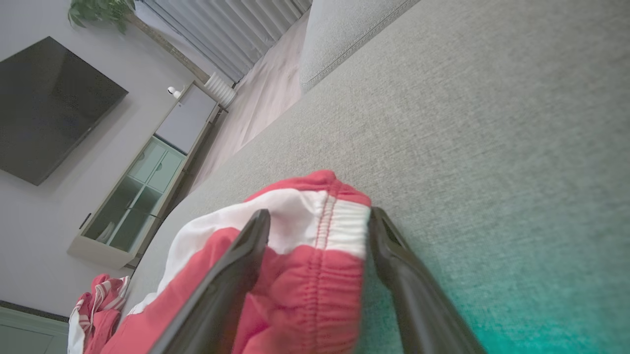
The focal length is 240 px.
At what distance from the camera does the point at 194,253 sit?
14.1 centimetres

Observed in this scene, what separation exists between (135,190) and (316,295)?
2262 mm

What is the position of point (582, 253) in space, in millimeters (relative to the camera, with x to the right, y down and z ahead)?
(75, 16, 65)

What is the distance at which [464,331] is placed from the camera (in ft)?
0.19

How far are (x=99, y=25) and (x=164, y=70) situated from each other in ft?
2.24

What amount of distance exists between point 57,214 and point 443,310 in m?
2.46

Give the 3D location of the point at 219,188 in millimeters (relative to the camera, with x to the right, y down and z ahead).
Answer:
(-127, -11, 321)

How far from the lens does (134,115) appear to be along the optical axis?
2310 millimetres

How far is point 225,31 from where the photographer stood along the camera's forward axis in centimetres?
319.7

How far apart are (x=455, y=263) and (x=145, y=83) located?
3292 millimetres

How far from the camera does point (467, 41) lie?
0.14 meters

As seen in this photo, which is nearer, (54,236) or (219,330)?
(219,330)

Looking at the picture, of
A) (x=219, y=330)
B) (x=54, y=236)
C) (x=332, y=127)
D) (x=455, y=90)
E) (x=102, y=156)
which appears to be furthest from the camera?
(x=102, y=156)

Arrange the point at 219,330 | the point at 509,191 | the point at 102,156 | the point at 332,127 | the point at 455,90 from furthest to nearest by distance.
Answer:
the point at 102,156
the point at 332,127
the point at 455,90
the point at 509,191
the point at 219,330

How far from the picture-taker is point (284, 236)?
0.10 m

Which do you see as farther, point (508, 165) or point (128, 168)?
point (128, 168)

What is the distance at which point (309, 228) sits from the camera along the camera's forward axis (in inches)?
3.67

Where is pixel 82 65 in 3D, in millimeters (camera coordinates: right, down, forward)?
(-2082, -1173, 2056)

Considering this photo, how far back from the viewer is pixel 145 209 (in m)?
1.86

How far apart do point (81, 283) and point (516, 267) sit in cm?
238.6

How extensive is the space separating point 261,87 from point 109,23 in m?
1.81

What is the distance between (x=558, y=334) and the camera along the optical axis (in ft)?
0.20

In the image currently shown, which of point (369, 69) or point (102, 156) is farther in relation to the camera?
point (102, 156)
